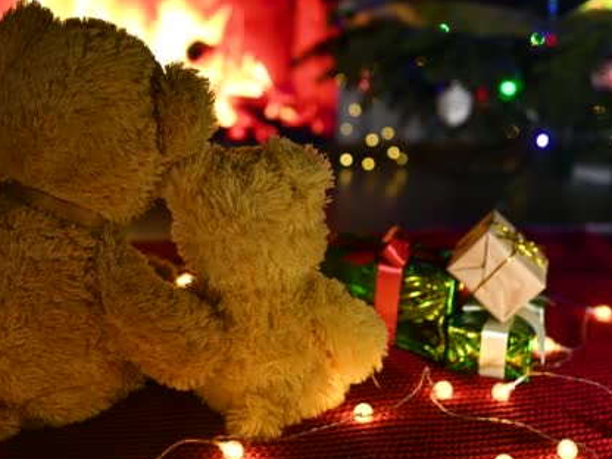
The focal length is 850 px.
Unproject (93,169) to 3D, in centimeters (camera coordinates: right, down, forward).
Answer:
(-21, -6, 84)

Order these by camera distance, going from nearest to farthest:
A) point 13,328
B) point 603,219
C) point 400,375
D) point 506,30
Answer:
point 13,328 → point 400,375 → point 506,30 → point 603,219

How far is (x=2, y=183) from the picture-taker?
0.89m

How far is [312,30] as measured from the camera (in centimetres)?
243

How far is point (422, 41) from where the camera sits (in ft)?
6.32

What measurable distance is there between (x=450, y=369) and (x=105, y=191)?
52 centimetres

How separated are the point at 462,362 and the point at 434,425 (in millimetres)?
157

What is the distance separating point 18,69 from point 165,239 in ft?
3.07

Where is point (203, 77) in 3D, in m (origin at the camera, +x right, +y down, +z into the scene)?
(-0.10, -0.15, 0.84)

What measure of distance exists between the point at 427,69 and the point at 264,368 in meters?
1.13

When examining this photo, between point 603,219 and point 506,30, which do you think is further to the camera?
point 603,219

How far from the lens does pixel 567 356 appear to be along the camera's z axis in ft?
3.90

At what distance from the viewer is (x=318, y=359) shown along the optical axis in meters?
0.93

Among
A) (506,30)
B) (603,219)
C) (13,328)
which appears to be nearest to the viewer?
(13,328)

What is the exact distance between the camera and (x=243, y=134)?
7.94ft

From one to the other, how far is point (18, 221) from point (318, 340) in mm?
340

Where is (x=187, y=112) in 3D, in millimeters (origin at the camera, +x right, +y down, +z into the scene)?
(-116, -114, 826)

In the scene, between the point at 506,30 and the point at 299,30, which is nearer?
the point at 506,30

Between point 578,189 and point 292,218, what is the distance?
70.7 inches

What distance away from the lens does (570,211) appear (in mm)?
2204

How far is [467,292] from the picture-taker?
1.12 metres

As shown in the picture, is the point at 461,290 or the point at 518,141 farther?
the point at 518,141

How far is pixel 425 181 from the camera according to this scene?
97.8 inches
